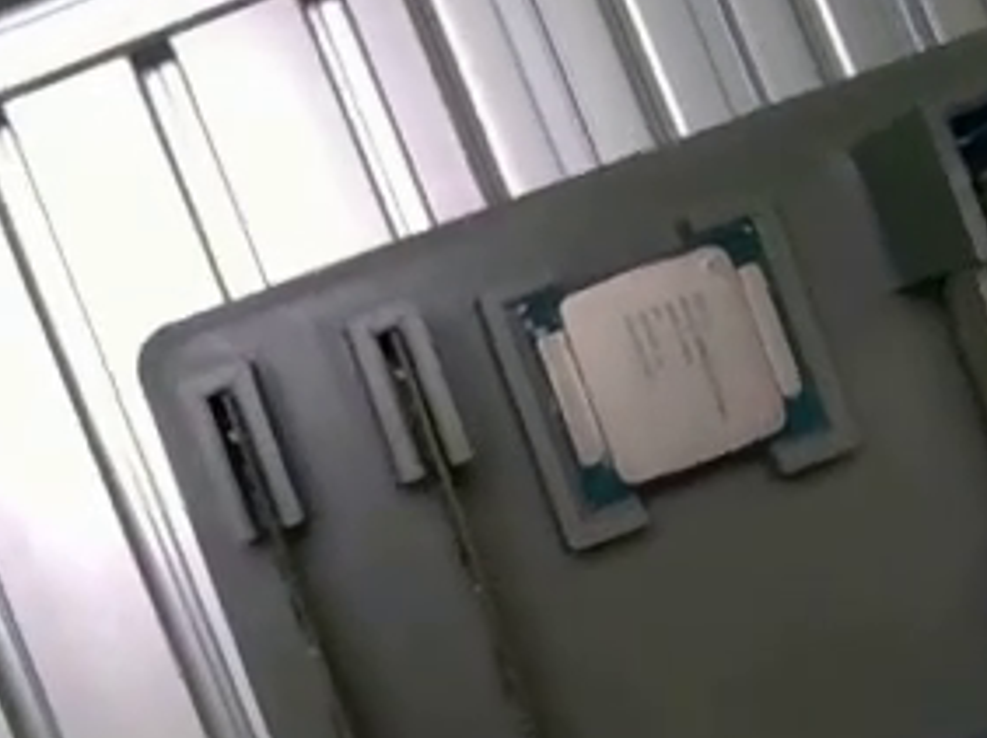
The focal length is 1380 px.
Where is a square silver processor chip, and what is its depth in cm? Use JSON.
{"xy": [677, 369], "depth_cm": 28.4}
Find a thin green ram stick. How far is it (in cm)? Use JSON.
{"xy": [498, 666], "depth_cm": 29.5}
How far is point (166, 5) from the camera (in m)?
0.306
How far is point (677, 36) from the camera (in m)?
0.306
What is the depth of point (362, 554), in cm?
29.6
